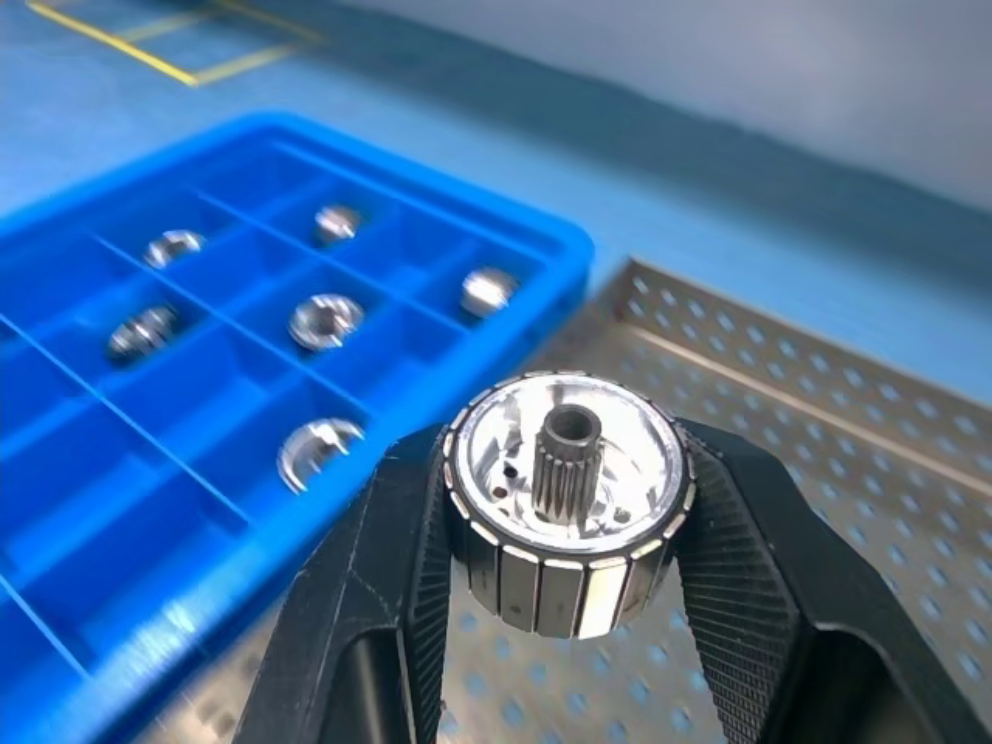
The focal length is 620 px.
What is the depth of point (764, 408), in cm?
29.8
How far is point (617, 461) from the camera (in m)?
0.084
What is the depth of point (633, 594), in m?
0.079
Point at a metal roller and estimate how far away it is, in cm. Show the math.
Location: (564, 513)
Edges: (562, 372), (577, 636)
Span in the image = sqrt((577 - 562)^2 + (636 - 372)^2) = 264 px
Real span ≈ 3.7 cm
Distance from the camera = focal length * real span / span in the image = 620 * 3.7 / 264 = 8.7 cm
